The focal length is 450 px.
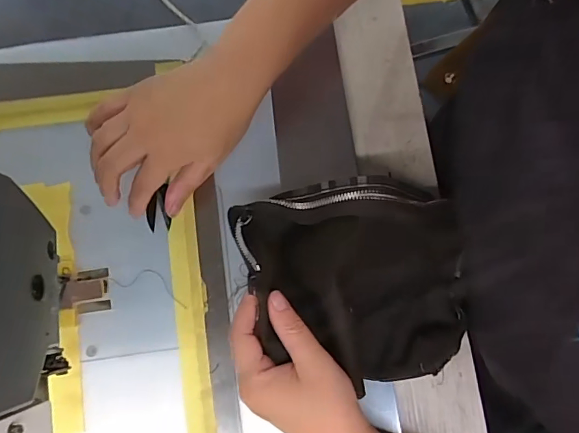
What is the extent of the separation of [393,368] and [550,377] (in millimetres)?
119

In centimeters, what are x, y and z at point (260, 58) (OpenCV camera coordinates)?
(-2.1, -11.6, 32.8)

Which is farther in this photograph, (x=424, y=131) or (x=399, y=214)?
(x=424, y=131)

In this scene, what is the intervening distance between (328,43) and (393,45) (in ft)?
0.20

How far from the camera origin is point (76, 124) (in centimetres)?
38.9

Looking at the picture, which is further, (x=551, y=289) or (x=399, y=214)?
(x=399, y=214)

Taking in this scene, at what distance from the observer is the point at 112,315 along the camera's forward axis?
0.36 m

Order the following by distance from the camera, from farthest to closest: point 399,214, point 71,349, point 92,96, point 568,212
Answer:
point 92,96
point 71,349
point 399,214
point 568,212

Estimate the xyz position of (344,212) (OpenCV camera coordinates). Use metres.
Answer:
(0.039, -0.002, 0.313)

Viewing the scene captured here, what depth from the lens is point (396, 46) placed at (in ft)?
1.36

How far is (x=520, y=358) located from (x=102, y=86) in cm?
39.1

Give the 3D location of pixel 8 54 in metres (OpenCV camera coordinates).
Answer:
(-0.250, -0.145, 0.398)

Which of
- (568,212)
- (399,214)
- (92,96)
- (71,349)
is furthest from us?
(92,96)

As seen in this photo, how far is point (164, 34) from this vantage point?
1.333ft

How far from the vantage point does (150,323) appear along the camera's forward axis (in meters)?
0.36

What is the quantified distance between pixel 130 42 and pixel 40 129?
110 millimetres

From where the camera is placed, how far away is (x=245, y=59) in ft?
1.07

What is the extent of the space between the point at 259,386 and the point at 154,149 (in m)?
0.18

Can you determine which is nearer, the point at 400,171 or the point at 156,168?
the point at 156,168

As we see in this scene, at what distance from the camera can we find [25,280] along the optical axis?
0.733 feet

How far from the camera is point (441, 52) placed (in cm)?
101.5

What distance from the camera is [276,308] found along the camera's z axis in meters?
0.30

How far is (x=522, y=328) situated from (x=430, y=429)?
0.13 metres
